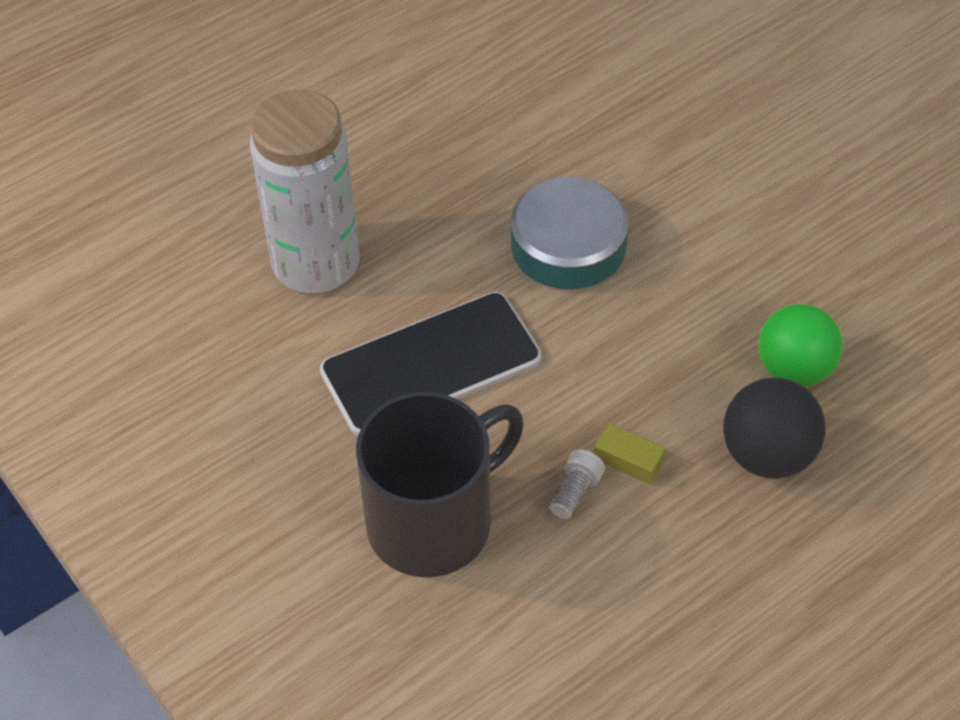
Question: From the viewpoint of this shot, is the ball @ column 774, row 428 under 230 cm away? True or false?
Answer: true

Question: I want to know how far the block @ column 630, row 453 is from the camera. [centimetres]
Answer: roughly 115.4 cm

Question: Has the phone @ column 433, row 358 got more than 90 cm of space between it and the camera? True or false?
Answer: true

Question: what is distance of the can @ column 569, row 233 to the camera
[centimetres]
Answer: roughly 124.2 cm

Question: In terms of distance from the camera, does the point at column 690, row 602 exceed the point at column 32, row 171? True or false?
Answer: false

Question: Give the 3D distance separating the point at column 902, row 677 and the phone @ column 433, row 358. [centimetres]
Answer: roughly 38.0 cm

